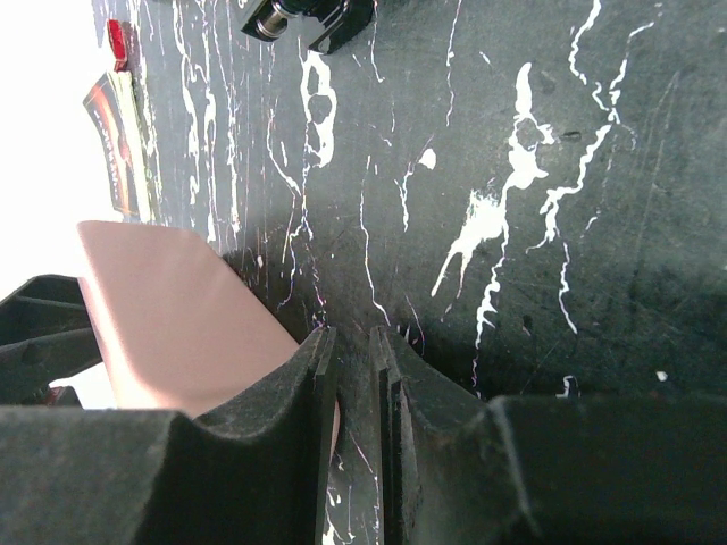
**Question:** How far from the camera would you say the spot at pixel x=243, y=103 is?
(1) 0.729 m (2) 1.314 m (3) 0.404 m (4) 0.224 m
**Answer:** (4) 0.224 m

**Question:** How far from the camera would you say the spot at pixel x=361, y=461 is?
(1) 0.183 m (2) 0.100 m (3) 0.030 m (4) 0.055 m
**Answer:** (1) 0.183 m

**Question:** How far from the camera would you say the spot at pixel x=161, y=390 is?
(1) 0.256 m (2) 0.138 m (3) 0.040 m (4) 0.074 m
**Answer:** (2) 0.138 m

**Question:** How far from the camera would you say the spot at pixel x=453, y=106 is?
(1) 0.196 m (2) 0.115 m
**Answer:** (2) 0.115 m

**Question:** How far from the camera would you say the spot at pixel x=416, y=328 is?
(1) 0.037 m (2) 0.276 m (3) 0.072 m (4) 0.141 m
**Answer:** (4) 0.141 m

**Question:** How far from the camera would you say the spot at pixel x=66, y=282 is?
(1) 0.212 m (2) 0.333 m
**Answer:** (1) 0.212 m

